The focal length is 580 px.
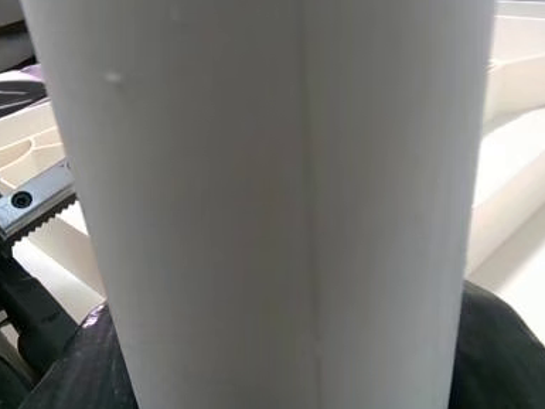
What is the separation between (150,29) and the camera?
0.175 ft

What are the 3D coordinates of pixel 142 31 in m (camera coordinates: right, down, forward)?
(-0.012, -0.016, 0.054)

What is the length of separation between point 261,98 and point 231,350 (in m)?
0.024

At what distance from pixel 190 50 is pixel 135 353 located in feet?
0.099

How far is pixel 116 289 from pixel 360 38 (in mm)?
34

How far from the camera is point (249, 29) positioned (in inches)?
2.10

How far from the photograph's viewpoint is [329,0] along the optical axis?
53 millimetres

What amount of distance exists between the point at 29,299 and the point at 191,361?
109mm

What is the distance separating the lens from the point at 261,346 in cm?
5.2

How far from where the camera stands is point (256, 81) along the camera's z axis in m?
0.055

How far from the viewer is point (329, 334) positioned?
5.3cm

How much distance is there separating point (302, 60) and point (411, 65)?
11 mm

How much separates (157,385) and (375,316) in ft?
0.075

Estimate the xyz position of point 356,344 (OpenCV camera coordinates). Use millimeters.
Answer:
(8, 13, 53)

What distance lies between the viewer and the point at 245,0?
5.2 centimetres

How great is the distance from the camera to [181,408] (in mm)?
56

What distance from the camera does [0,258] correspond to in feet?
0.474

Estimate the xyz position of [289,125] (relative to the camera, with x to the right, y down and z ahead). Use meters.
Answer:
(0.002, -0.008, 0.057)
